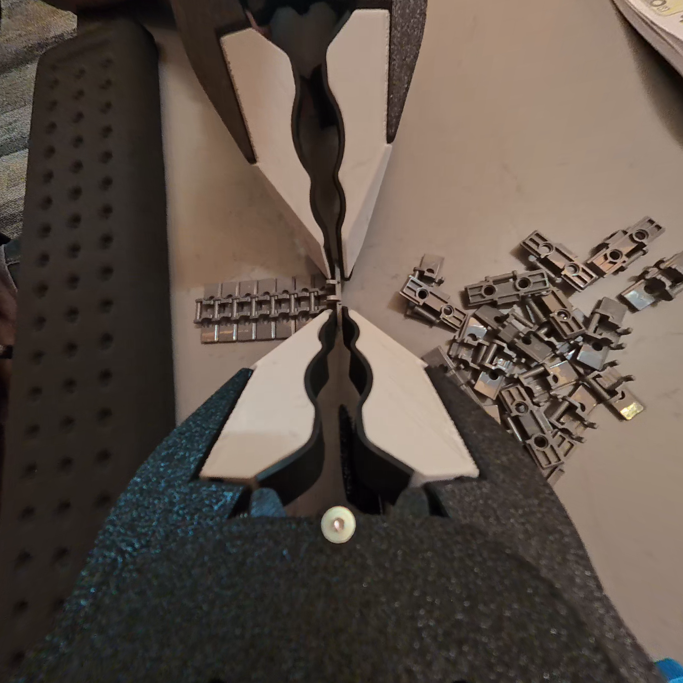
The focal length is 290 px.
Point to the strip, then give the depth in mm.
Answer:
(255,314), 173 mm

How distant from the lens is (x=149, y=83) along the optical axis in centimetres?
21.7

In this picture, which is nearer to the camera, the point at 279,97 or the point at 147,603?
the point at 147,603

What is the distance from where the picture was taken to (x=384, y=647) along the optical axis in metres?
0.039

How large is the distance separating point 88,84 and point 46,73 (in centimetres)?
4.8

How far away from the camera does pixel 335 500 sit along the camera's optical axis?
0.149m

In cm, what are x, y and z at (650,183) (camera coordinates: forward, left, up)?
(15.4, -16.7, 8.5)

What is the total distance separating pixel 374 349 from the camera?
10.4cm

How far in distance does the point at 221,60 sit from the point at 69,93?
0.657ft

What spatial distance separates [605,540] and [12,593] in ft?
0.938

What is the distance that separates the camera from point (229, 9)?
0.104m

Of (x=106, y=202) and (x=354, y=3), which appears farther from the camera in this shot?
(x=106, y=202)

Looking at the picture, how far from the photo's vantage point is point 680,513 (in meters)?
0.125

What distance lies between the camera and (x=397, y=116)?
119 millimetres

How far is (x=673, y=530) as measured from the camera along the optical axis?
124 mm

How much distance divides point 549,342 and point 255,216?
187 millimetres

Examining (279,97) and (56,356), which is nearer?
(279,97)

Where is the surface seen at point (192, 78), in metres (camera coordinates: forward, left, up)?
(0.224, 0.117, 0.206)
